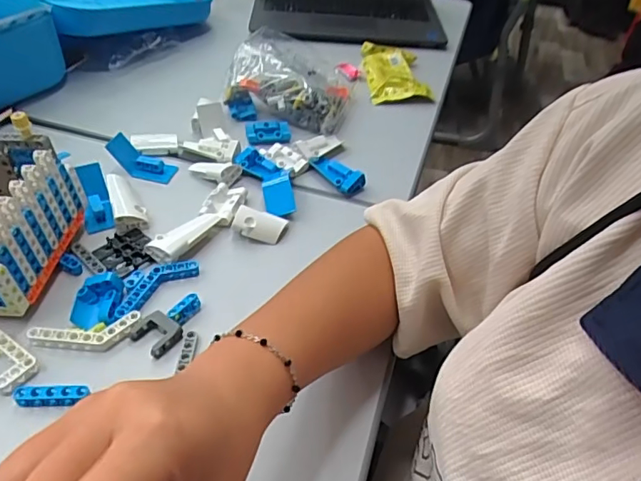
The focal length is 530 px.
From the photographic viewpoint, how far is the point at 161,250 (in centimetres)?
45.9

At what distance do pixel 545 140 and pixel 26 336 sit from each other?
1.260 feet

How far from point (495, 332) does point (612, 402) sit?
5.9 cm

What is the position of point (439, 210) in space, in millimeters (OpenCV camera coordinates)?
(78, -20, 347)

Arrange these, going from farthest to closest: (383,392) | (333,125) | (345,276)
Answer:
(333,125), (383,392), (345,276)

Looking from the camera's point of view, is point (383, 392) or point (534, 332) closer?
point (534, 332)

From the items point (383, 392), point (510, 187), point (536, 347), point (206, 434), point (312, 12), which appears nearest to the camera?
point (206, 434)

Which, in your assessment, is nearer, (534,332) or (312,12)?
(534,332)

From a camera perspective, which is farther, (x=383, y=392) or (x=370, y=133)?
(x=370, y=133)

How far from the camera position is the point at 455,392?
274 mm

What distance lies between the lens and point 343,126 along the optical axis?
64.3 centimetres

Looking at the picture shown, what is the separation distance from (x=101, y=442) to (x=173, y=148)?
0.451m

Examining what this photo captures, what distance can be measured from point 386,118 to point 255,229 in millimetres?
286

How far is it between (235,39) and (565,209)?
2.416 ft

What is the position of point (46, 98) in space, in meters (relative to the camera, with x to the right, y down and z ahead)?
(-0.349, -0.180, 0.672)

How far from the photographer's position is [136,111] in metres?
0.767

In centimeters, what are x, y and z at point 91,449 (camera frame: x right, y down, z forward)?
(-7.8, 7.1, 17.9)

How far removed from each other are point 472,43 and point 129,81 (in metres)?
1.055

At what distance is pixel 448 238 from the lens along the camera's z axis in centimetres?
34.2

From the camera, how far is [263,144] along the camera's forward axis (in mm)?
609

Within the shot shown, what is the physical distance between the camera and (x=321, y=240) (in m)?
0.516

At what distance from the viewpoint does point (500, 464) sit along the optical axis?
248 millimetres

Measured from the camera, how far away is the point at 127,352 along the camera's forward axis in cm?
40.0
